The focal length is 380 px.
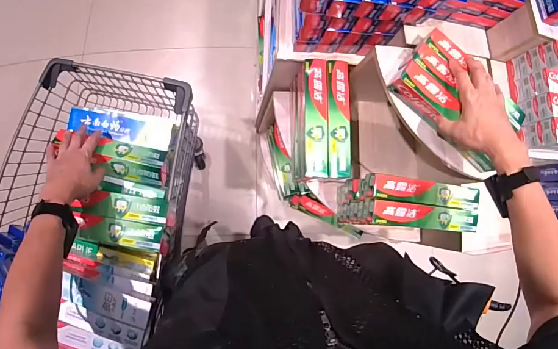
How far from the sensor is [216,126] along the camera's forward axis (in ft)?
4.998

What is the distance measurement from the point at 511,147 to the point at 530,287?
0.197 metres

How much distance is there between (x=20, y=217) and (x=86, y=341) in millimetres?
372

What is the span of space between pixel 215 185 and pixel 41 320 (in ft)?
3.895

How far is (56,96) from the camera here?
0.771 m

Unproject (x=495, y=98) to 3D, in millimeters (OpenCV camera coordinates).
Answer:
(343, -125, 517)

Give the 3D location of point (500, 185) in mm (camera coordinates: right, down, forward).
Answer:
(316, 13, 470)

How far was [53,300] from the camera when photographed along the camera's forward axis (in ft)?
1.207

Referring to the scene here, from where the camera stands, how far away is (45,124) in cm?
76.4

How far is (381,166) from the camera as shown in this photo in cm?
96.1

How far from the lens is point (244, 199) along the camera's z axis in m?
1.513

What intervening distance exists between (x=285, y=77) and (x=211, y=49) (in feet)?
2.565

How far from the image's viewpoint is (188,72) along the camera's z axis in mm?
1540

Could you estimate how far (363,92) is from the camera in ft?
3.153

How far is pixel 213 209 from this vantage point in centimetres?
149.1

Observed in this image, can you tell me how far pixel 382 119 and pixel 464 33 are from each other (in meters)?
0.351

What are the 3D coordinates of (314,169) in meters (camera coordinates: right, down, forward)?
(0.068, -0.009, 0.714)
